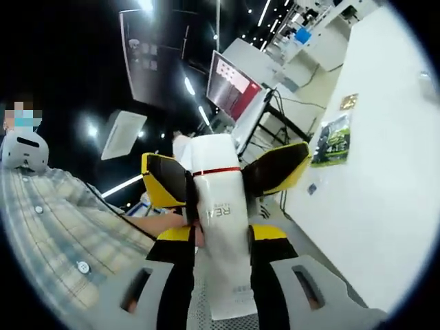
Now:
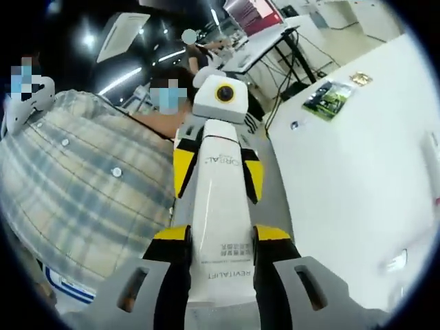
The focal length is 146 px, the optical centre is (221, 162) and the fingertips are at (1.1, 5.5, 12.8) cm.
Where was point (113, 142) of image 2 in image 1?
[88, 232]
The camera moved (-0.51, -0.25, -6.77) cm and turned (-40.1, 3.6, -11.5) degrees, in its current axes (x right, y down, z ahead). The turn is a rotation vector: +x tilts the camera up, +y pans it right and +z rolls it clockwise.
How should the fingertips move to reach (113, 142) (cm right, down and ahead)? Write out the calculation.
Same point in image 1: (88, 232)
Lens distortion: too large to triangulate
Depth: about 18.5 cm
Right of the camera: about -17.3 cm
Down from the camera: about -3.2 cm
Offset = (right, down, depth) - fingertips = (-17.3, -3.2, 18.5) - (1.1, 5.5, 12.8) = (-18.4, -8.7, 5.7) cm
Between the fingers? no
